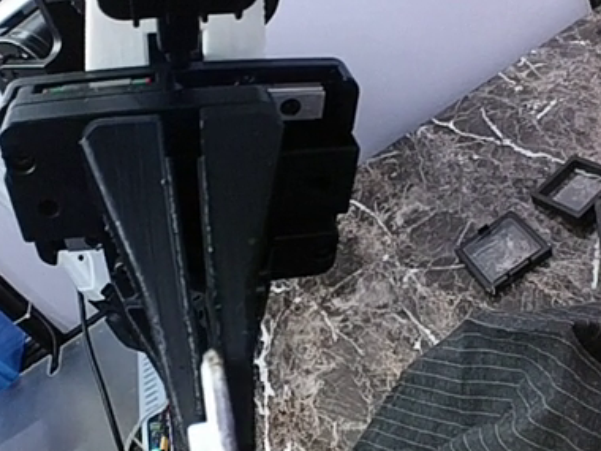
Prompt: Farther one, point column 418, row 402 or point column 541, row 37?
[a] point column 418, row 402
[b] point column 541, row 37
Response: [b] point column 541, row 37

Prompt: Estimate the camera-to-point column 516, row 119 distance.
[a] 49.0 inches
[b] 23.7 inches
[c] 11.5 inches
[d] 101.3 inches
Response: [b] 23.7 inches

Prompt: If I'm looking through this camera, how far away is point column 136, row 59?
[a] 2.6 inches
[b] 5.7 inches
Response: [b] 5.7 inches

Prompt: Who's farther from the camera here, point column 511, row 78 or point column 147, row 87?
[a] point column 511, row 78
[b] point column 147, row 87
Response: [a] point column 511, row 78

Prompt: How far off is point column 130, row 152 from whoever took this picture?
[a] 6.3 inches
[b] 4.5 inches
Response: [b] 4.5 inches

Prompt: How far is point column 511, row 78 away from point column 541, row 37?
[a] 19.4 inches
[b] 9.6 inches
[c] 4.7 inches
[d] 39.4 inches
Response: [c] 4.7 inches

